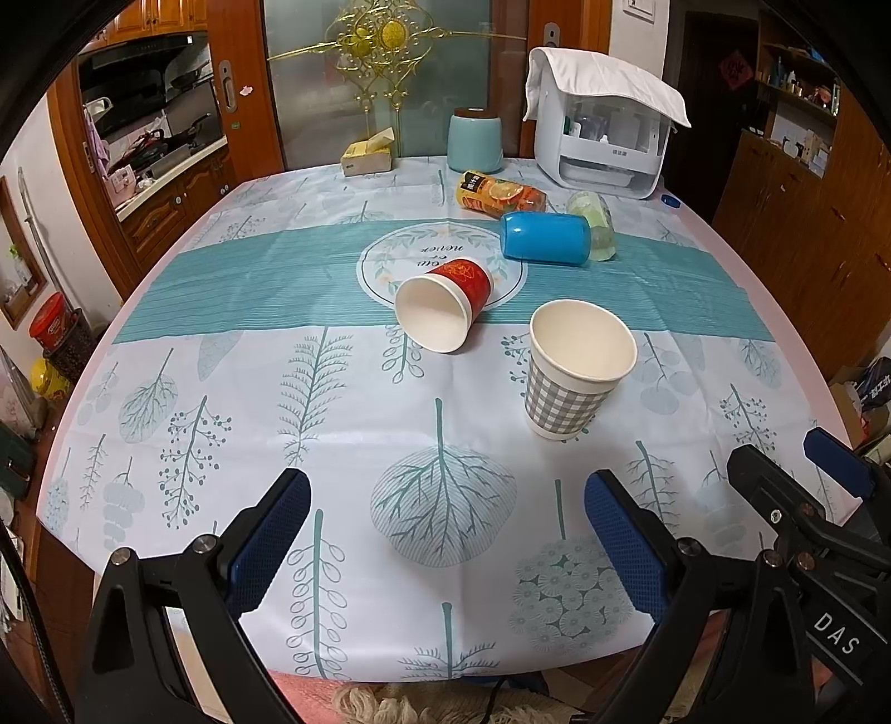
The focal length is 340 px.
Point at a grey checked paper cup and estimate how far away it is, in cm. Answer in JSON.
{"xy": [583, 350], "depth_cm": 23.4}
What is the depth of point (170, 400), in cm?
27.1
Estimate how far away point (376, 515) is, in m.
0.217
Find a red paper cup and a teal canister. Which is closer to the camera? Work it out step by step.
Red paper cup: at (437, 305), depth ≈ 28.2 cm
Teal canister: at (474, 129), depth ≈ 52.2 cm
Compare the depths: 28.2 < 52.2
Closer to the camera: red paper cup
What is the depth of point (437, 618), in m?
0.174
